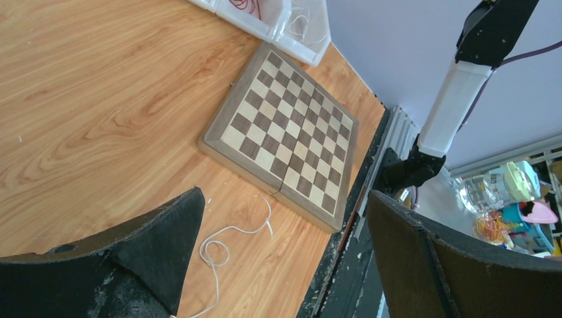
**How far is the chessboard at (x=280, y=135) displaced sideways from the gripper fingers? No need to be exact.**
10 mm to the left

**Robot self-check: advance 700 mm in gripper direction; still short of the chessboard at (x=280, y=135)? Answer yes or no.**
no

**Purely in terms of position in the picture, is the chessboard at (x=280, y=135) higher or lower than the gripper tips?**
higher

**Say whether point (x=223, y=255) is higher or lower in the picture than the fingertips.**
lower

